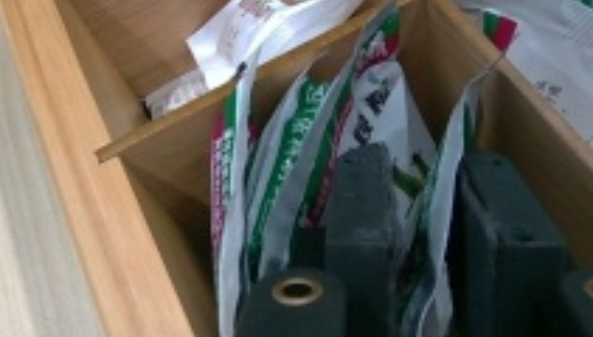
Seen from the camera, the tea box at (71,119) lies at a depth of 12.2 cm.
Seen from the camera, point (555,197) lies at a depth of 10.7 cm.
Seen from the camera, point (150,85) lies at a depth of 20.1 cm.
Seen from the camera, point (108,85) lies at a depth of 15.3 cm.
Seen from the camera, point (195,136) lies at a depth of 12.0 cm.
